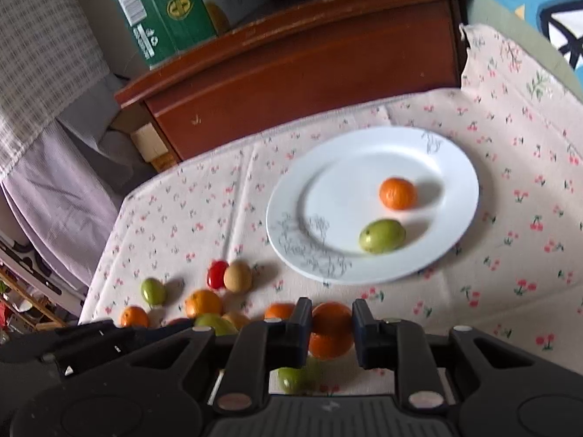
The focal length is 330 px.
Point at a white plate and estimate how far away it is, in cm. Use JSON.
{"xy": [443, 250], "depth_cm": 23.7}
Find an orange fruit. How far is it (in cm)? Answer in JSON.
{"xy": [331, 335], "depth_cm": 13.0}
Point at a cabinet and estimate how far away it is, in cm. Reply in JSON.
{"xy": [312, 67], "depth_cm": 37.8}
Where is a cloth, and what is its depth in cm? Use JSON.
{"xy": [553, 285], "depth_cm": 19.8}
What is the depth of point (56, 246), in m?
0.539
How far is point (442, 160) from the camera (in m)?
0.307
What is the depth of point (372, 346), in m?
0.094
